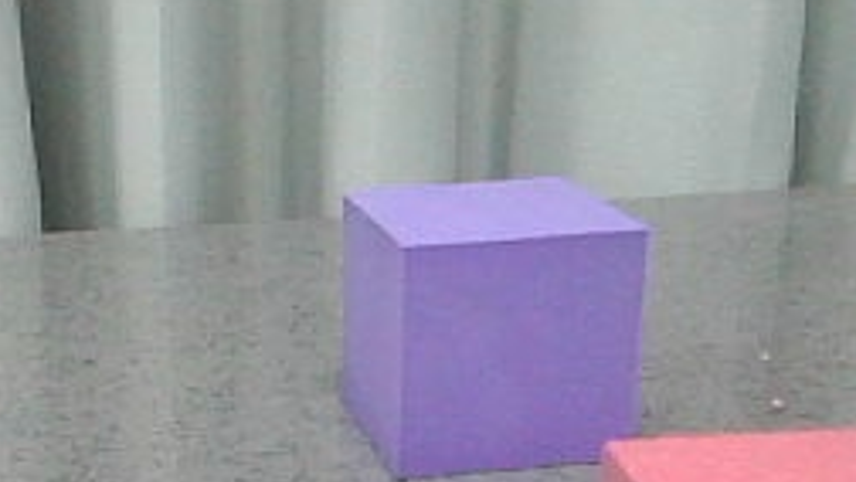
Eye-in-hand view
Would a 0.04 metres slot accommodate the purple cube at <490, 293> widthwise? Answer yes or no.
no
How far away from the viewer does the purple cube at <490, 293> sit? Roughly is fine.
about 0.40 metres
